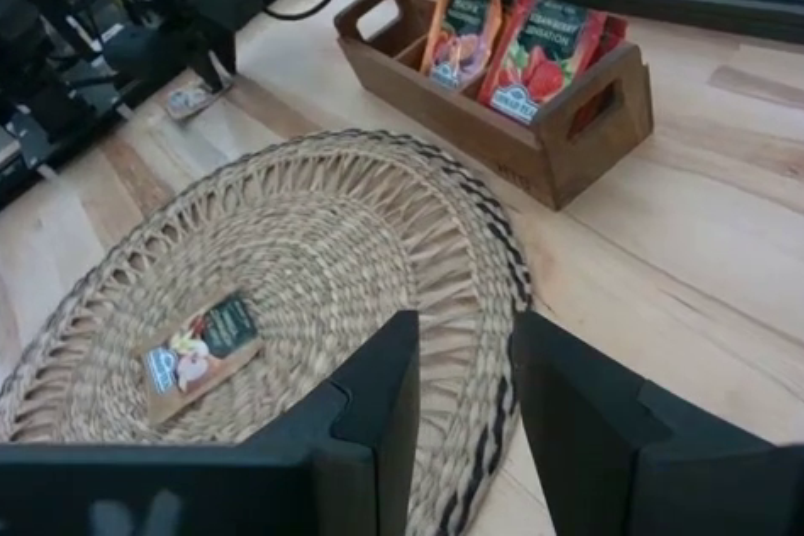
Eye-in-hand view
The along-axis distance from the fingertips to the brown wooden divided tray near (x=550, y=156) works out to 7.1 in.
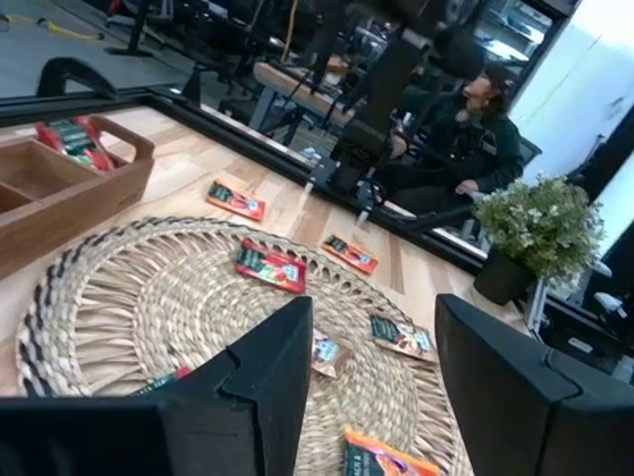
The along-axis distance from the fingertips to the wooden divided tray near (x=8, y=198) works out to 7.5 in.
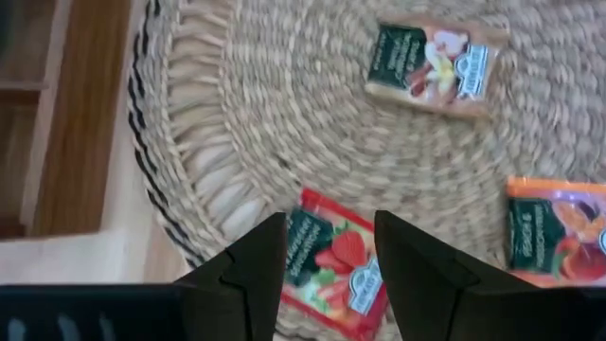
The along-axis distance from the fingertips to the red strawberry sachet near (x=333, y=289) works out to 2.0 in.
